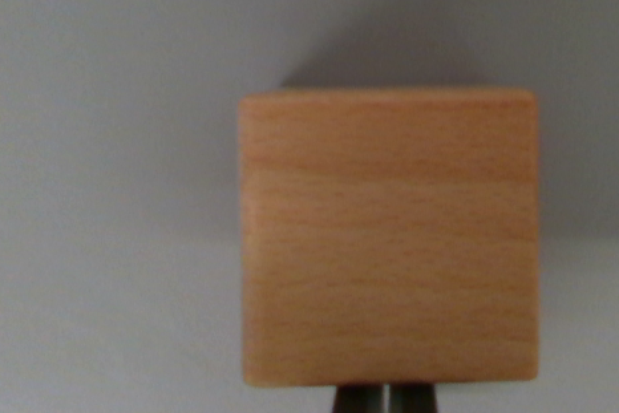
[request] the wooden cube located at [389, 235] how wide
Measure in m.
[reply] 0.04 meters
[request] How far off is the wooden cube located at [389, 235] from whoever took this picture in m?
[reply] 0.12 meters
